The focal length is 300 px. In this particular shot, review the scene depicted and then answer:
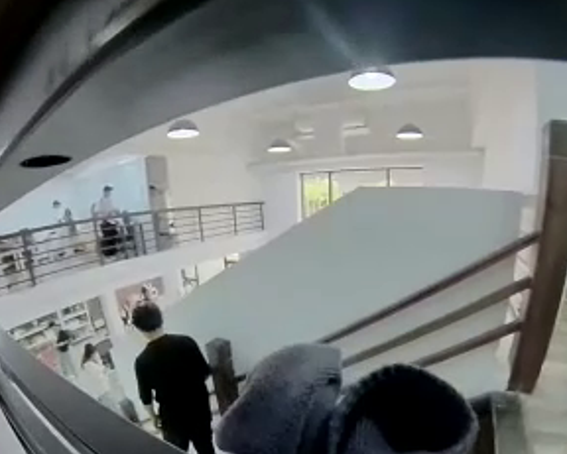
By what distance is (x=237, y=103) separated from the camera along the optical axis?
6189mm

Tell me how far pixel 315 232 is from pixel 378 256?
39.3cm

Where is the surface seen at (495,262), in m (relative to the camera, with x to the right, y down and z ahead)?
(0.972, 0.117, 1.176)

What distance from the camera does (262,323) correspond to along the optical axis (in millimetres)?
2003

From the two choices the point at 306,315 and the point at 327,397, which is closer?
the point at 327,397

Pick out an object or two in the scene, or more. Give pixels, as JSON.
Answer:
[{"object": "dark grey cloth", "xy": [335, 403]}]

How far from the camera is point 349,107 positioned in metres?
6.46

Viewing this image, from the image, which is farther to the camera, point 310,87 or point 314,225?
point 310,87

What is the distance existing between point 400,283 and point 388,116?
5.65 metres

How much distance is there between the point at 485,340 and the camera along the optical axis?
1195 millimetres

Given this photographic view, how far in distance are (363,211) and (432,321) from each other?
0.69 metres

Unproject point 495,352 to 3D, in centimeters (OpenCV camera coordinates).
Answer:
(106.8, 58.5, 117.4)

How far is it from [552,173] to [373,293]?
1.03 m

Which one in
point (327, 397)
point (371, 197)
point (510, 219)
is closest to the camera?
point (327, 397)

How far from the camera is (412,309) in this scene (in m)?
1.40

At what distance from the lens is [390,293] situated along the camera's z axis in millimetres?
1483

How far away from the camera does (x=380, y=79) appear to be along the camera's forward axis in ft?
10.37

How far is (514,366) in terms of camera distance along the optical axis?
1.05m
